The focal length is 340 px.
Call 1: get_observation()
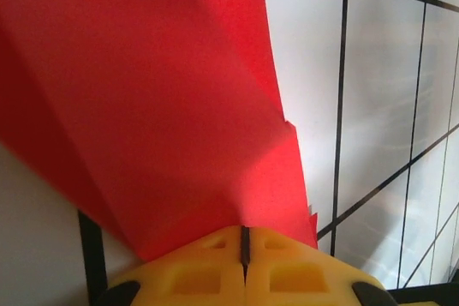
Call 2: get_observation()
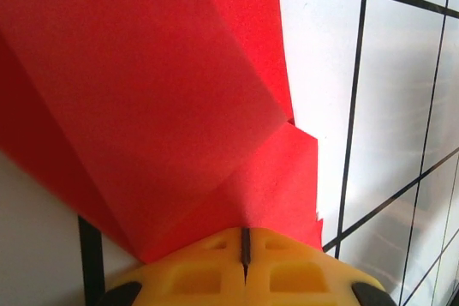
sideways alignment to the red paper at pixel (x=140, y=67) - Left 19 millimetres.
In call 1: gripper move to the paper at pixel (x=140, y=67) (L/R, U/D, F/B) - Left 20 millimetres; up 53 millimetres; back 9 millimetres.
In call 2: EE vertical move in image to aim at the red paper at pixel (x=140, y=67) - Up.
